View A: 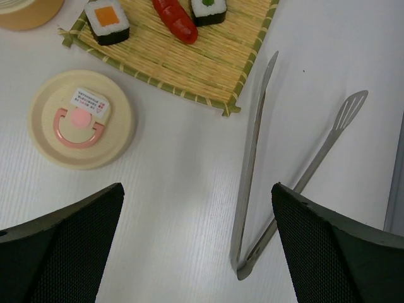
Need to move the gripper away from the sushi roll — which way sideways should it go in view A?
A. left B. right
B
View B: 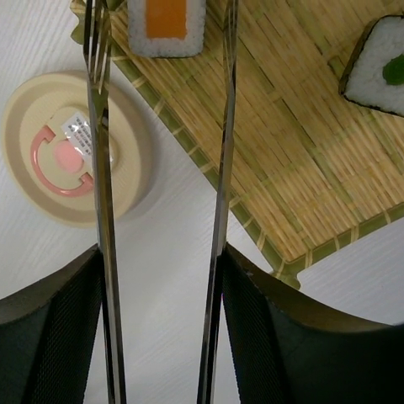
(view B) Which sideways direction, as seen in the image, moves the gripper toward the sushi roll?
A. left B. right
B
